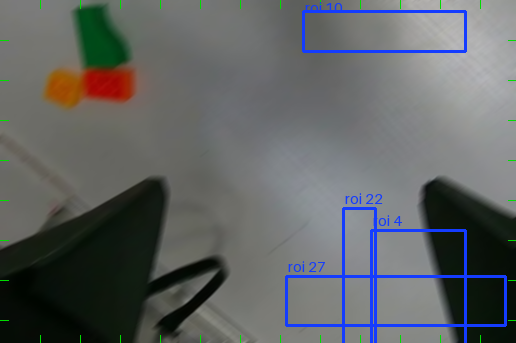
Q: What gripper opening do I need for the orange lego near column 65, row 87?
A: about 2.1 centimeters
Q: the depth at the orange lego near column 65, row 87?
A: about 25.1 centimeters
